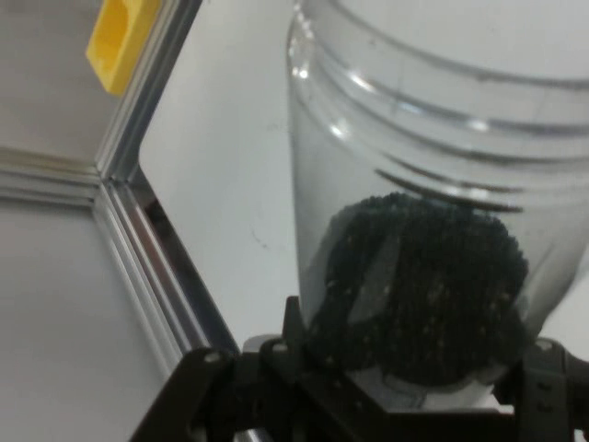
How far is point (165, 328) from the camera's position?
2.455 ft

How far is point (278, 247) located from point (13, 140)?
68.3 cm

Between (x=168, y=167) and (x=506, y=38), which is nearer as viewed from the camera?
(x=506, y=38)

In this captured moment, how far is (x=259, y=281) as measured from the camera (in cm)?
58.4

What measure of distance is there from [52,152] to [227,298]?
596 mm

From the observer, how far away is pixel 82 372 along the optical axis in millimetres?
691

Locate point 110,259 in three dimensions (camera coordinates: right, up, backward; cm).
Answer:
(-28.8, -6.0, -87.8)

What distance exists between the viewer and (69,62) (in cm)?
136.2

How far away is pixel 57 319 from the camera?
0.74 m

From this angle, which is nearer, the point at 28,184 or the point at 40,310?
the point at 40,310

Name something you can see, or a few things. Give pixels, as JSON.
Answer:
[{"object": "jar", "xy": [433, 184]}, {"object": "dark grains", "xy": [424, 284]}]

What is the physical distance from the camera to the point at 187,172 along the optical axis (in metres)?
0.69

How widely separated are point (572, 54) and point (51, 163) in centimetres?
80.0

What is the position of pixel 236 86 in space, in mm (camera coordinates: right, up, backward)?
(-66, 152, -630)

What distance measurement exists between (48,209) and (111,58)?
272 mm

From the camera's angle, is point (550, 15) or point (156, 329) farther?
point (156, 329)

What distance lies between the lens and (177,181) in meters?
0.70

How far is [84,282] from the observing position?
31.98 inches
